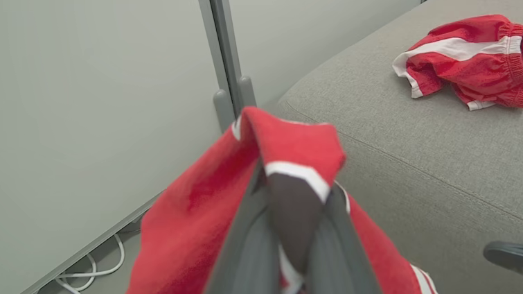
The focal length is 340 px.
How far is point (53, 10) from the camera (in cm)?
50.1
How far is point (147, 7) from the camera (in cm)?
61.3
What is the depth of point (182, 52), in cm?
69.9
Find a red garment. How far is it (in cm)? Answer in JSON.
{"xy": [476, 53], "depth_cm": 44.2}
